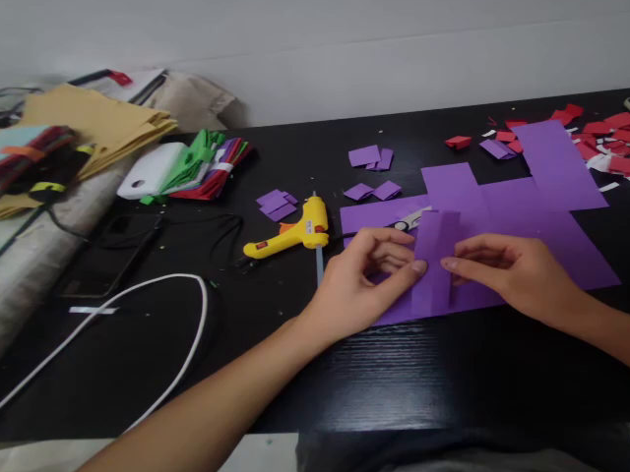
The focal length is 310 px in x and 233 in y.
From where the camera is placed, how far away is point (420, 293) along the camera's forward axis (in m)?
0.290

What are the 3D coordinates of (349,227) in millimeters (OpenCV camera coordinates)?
(47, -16, 439)

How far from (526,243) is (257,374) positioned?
0.891 ft

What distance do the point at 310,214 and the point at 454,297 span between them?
23.1 centimetres

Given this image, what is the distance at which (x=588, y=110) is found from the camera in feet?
1.280

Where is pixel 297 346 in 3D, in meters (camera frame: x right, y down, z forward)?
(-0.011, 0.122, 0.292)

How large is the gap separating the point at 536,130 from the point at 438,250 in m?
0.338

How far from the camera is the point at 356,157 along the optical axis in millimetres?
488

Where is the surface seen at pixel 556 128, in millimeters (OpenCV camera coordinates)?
(356, -215, 377)

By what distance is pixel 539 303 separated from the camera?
223 millimetres

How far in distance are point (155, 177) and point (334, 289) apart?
442mm

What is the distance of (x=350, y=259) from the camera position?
0.924ft

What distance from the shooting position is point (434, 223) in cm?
26.3

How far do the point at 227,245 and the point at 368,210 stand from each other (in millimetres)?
213

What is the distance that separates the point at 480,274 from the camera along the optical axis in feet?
0.825

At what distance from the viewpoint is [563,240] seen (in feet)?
1.021

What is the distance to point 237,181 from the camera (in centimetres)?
58.6
